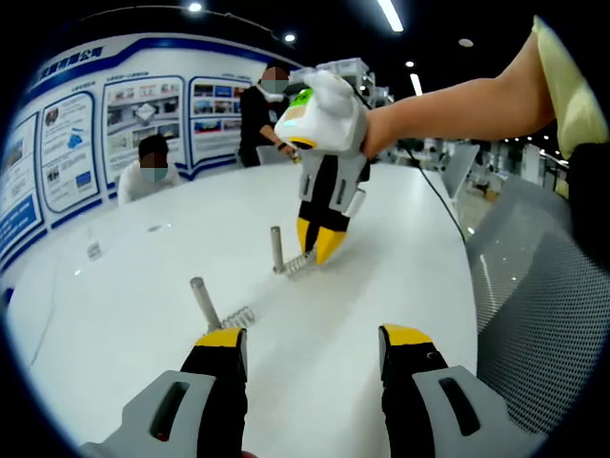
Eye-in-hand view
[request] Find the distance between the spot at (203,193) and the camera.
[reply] 66.4 centimetres.
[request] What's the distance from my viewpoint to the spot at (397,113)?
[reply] 18.8 centimetres.
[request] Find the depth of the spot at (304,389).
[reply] 11.5 centimetres.
